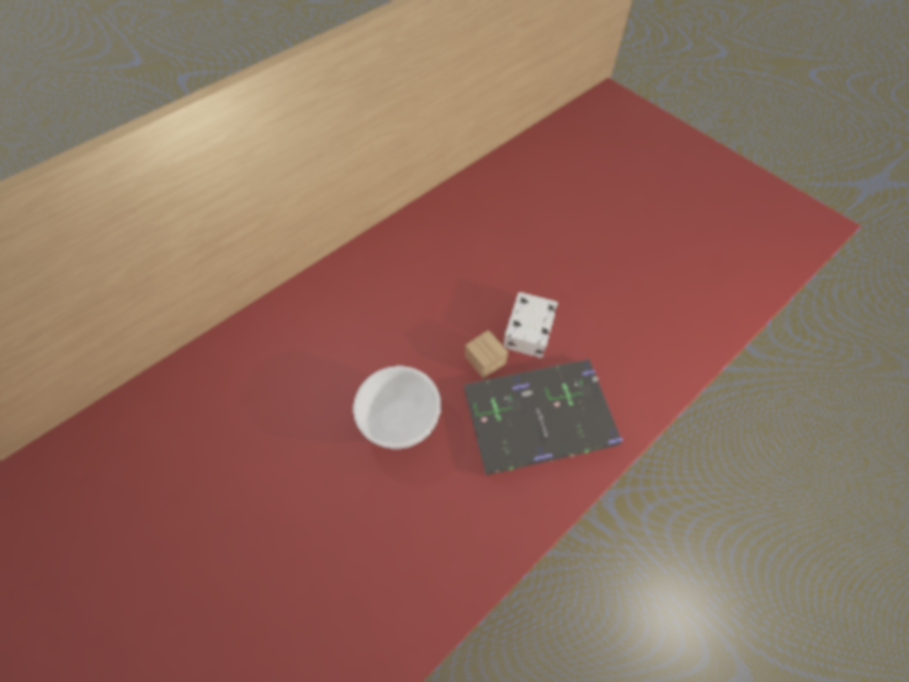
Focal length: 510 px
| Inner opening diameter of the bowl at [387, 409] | 13 cm |
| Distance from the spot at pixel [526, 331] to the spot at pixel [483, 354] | 9 cm |
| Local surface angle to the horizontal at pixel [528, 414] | 0 degrees |
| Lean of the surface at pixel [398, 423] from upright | 89 degrees |
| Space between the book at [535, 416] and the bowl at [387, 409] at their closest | 6 cm |
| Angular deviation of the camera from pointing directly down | 30 degrees |
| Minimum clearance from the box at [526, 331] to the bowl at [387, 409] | 16 cm |
